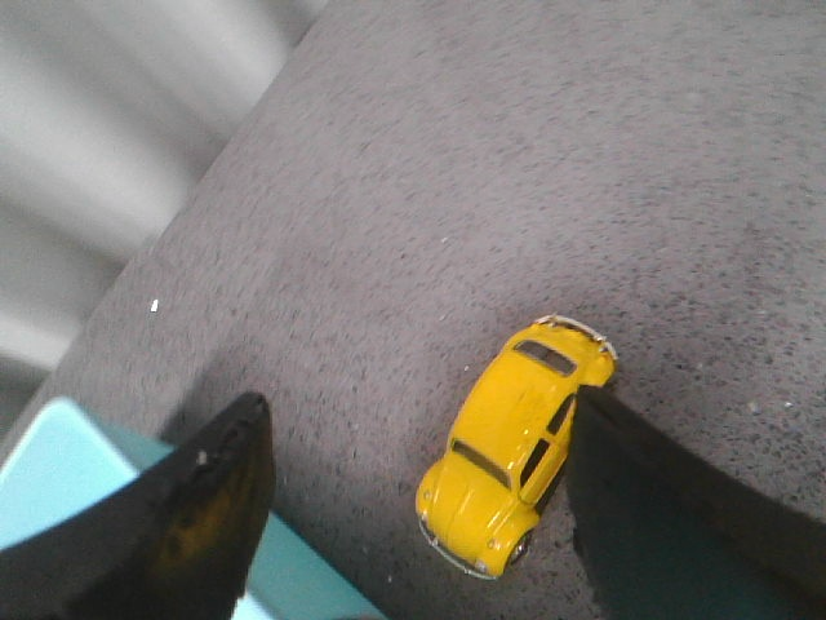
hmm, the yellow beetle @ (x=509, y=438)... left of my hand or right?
right
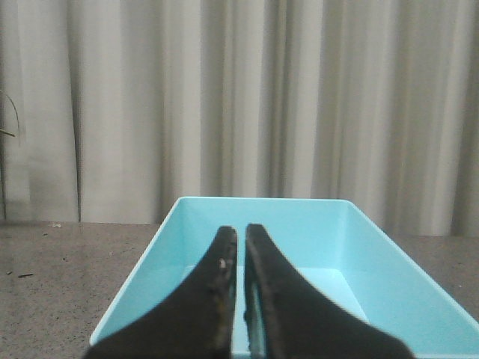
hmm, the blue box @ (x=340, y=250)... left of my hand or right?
right
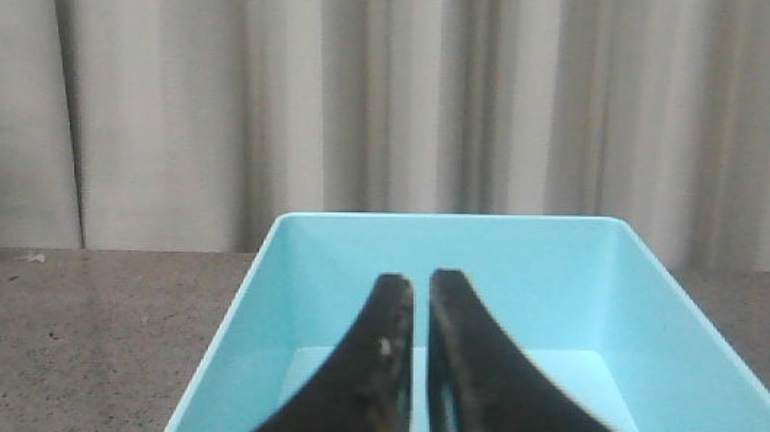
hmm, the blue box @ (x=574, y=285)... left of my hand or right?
right
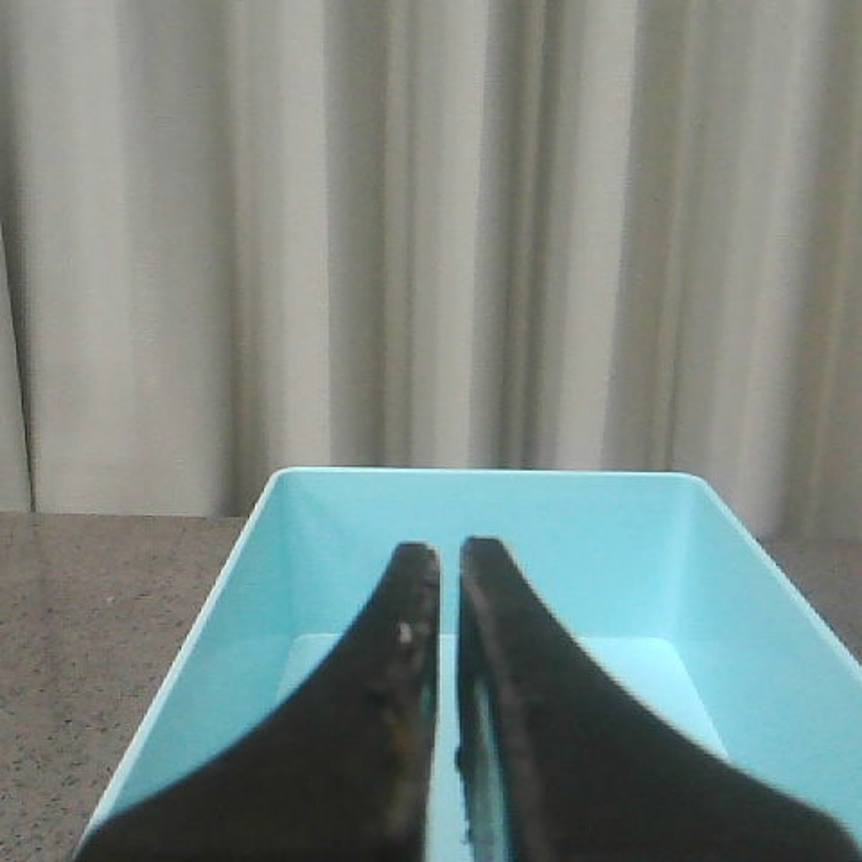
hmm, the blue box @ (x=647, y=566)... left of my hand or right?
right
